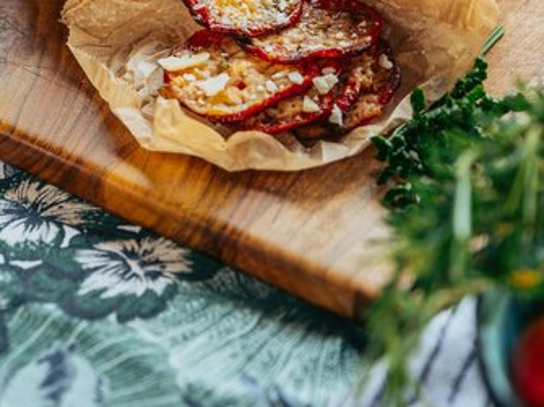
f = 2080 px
Along the camera's viewing axis, the crinkled paper wrapper at 161,20 is 77cm out.
Measured from the camera, the baked tomato chip at 229,78 is 73cm away.
The front-to-back separation from point 491,167 back to point 410,151 is 10cm.
From where the picture was taken, point 122,299 is about 69cm away.
Point 338,279 lies at roughly 67cm from the camera.
